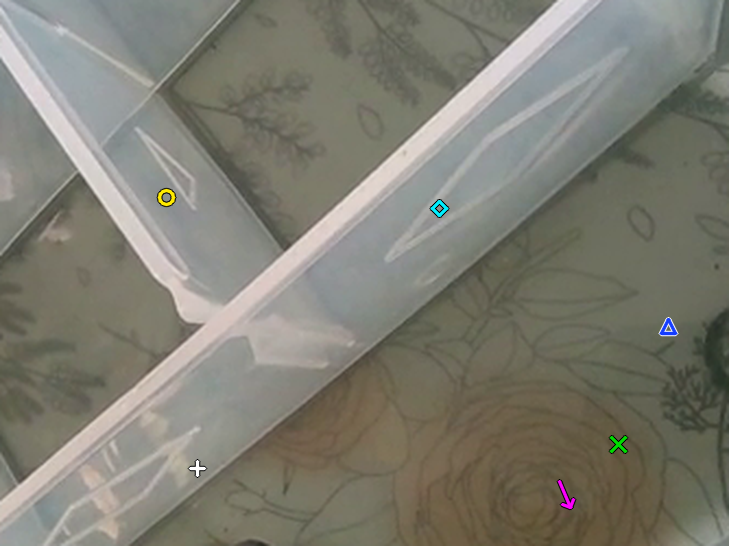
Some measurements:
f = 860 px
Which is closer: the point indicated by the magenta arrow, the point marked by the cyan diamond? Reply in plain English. The point marked by the cyan diamond is the nearer one.
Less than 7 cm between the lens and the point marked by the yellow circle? No.
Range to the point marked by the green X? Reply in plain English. Estimated at 13.6 cm.
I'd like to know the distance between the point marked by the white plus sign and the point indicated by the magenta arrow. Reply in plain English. ~6.0 cm
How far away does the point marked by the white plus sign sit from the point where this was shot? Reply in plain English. Estimated at 14.0 cm.
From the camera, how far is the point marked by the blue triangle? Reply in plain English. 13.6 cm, roughly.
